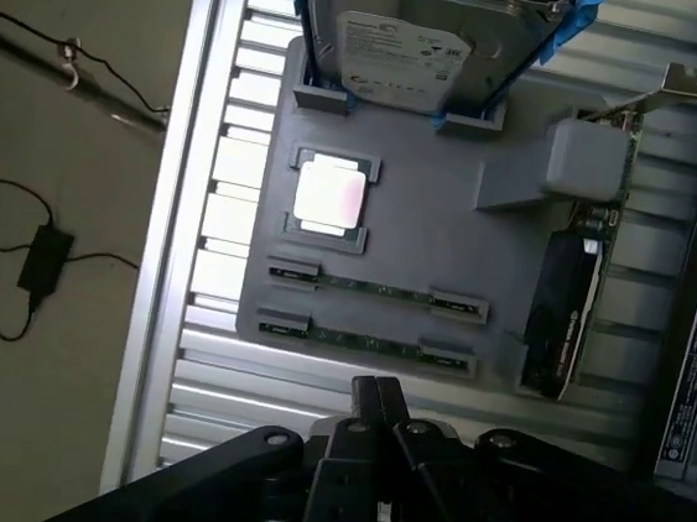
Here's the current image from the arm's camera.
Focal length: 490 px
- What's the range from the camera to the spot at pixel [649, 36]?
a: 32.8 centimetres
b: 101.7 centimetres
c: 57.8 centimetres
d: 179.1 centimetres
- a
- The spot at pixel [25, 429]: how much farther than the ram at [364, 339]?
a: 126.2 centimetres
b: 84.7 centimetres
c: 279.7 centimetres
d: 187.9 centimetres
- b
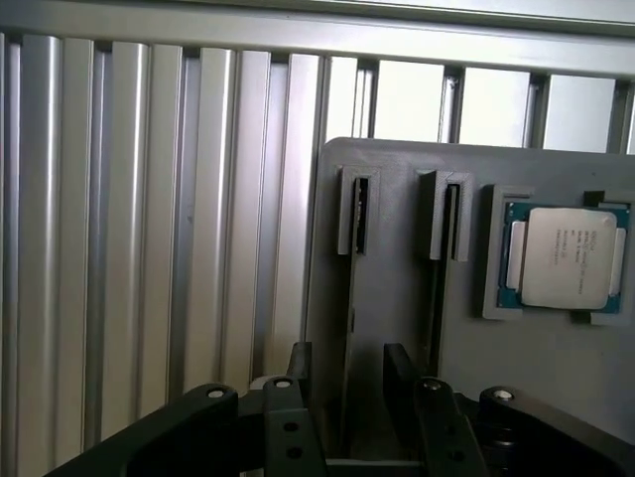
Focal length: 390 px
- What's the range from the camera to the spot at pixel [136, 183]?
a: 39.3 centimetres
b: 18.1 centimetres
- b
